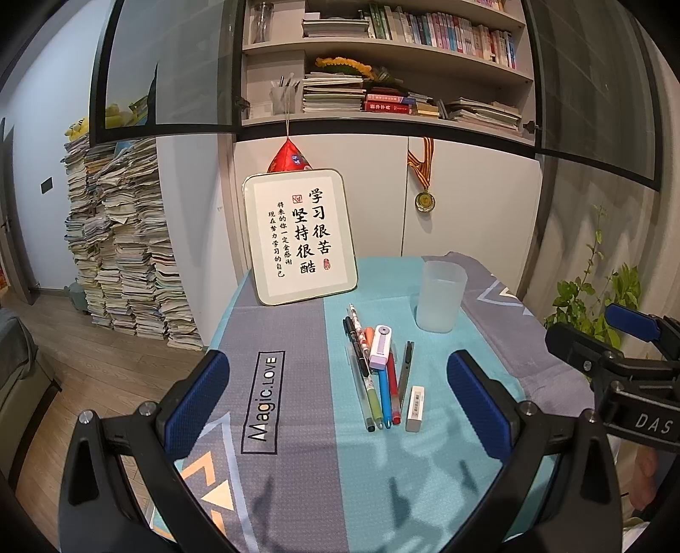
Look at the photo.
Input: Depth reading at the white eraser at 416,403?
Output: About 10.5in.
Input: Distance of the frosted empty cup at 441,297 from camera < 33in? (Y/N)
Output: Y.
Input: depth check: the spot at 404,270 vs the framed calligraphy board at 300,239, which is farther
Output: The spot at 404,270.
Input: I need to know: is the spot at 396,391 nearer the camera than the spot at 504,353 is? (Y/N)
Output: Y.
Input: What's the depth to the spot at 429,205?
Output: About 29.2in.
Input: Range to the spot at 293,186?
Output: About 18.1in.
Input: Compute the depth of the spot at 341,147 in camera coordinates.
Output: About 26.8in.
